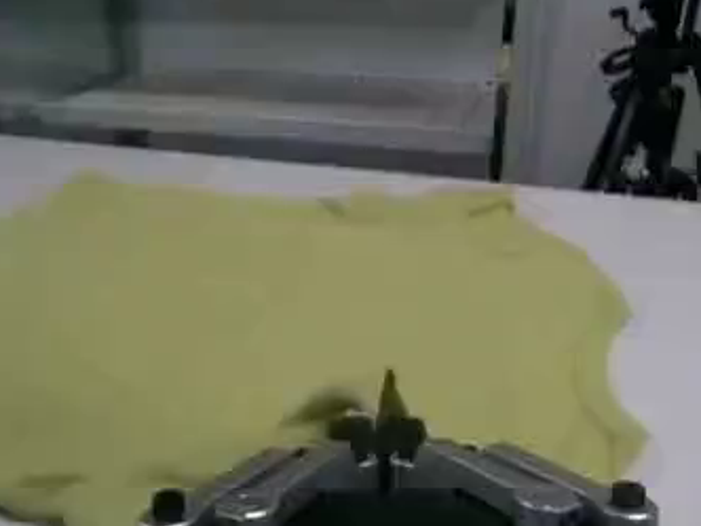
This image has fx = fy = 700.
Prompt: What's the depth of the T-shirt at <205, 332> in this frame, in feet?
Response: approximately 1.4 feet

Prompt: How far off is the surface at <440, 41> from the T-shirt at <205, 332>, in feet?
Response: approximately 3.9 feet

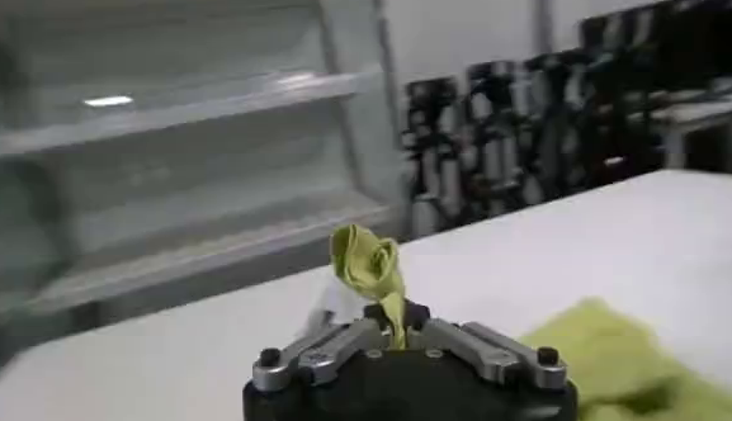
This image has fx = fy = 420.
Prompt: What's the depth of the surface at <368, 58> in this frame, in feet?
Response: approximately 3.6 feet

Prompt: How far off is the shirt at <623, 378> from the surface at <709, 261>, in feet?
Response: approximately 0.9 feet

